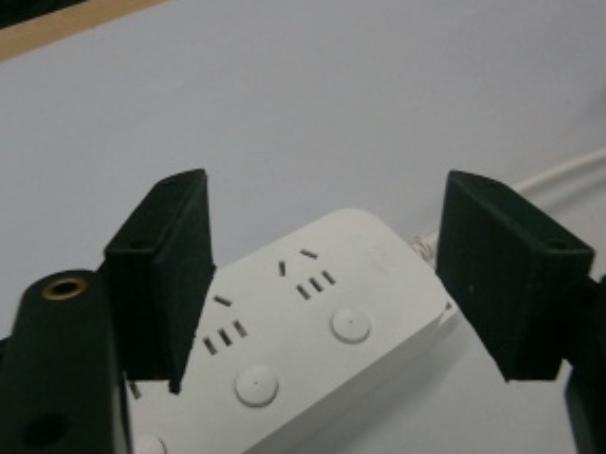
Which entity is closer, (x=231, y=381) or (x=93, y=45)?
(x=231, y=381)

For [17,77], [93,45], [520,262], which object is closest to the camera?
[520,262]

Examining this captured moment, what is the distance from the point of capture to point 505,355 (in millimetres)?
86

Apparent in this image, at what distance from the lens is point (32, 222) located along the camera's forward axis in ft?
0.82

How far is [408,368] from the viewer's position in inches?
7.83

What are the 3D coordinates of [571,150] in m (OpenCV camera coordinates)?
(0.173, -0.049, 0.299)

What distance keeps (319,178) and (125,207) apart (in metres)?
0.11

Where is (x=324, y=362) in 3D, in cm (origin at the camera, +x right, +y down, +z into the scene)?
(0.8, 5.0, 16.8)

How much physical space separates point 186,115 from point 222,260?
0.437 feet

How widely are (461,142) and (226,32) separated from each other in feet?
0.74

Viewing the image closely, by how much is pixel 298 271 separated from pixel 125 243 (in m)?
0.12

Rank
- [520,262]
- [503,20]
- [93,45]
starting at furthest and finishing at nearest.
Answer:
1. [503,20]
2. [93,45]
3. [520,262]

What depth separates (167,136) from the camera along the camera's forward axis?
0.30m

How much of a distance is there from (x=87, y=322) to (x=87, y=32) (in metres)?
0.41

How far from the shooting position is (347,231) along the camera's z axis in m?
0.21

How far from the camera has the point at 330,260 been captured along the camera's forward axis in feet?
0.65

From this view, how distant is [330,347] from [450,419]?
60 mm

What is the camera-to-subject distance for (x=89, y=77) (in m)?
0.35

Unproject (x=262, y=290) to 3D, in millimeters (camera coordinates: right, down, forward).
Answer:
(-17, 26, 188)

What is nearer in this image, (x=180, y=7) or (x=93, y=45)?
(x=93, y=45)

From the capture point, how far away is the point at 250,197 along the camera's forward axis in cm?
26.6

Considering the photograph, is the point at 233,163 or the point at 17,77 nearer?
the point at 233,163

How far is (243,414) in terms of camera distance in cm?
15.5
